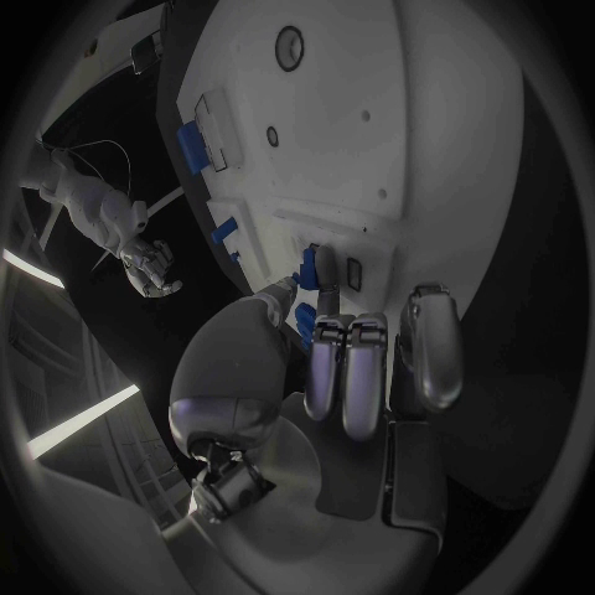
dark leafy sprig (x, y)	Not in frame
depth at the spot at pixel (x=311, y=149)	84 mm
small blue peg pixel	(x=308, y=263)
